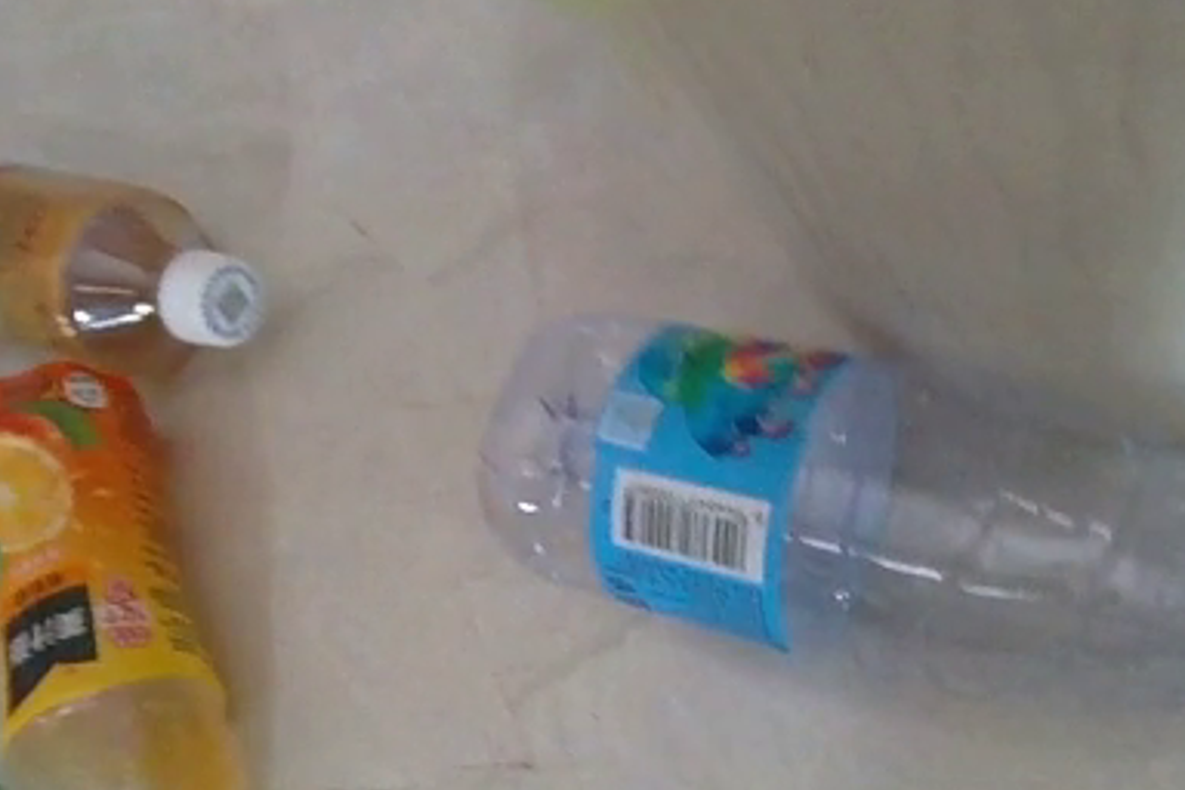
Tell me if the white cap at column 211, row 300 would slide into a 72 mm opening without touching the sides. Yes.
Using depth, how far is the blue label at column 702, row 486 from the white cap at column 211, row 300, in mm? 202 mm
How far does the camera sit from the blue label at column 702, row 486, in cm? Looks like 25.8 cm.
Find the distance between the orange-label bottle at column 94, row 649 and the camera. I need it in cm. 33.6 cm.
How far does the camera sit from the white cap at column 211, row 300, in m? 0.387 m, roughly.
